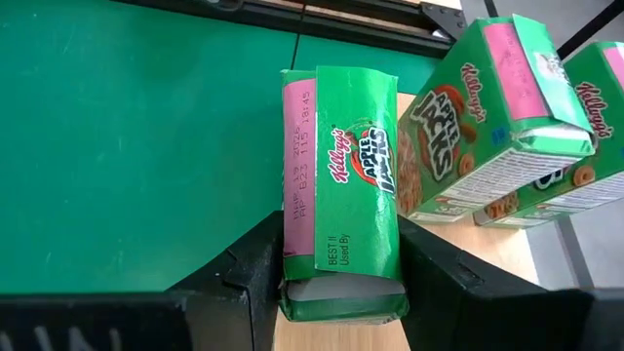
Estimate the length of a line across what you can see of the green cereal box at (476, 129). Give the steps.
Actual size ~ 7.8 cm
Endpoints: (444, 58), (506, 193)
Apparent size = sqrt((506 - 444)**2 + (193 - 58)**2) = 149 px
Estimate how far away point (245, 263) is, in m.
0.07
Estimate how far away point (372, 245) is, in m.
0.08
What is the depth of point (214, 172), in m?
0.26
